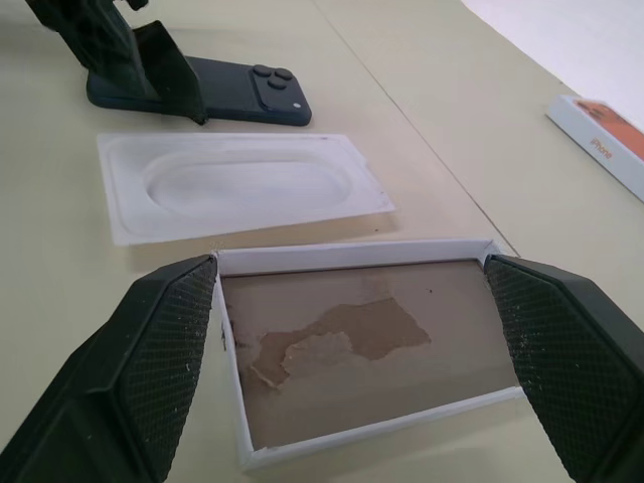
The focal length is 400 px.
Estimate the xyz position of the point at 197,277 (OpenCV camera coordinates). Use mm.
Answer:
(-26, 8, 87)

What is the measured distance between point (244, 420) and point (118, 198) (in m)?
0.14

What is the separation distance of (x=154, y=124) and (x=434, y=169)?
0.759 feet

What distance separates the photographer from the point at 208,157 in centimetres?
26.9

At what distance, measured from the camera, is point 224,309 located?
0.19 meters

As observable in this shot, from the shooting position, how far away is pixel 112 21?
19.2 centimetres

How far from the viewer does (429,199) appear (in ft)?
1.05

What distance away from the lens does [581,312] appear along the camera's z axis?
6.7 centimetres

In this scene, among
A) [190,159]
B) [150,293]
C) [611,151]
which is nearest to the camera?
[150,293]

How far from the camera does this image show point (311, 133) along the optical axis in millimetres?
340

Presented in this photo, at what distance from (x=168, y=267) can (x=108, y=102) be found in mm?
229

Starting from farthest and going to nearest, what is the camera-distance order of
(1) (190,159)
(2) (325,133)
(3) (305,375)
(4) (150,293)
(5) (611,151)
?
(5) (611,151)
(2) (325,133)
(1) (190,159)
(3) (305,375)
(4) (150,293)

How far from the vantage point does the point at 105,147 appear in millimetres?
238

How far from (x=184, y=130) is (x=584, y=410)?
0.922ft

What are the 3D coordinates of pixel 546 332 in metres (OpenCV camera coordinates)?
(0.044, 0.018, 0.075)

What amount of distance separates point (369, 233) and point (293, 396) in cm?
13.1

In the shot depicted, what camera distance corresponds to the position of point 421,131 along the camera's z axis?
392mm

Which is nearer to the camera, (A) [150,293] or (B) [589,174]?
(A) [150,293]

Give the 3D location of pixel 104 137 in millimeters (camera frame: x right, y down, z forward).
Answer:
(-131, -63, 244)

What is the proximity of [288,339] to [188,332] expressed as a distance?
0.406 ft

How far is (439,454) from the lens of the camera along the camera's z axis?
0.582 feet

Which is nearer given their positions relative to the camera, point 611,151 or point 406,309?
point 406,309

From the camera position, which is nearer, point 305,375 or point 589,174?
point 305,375
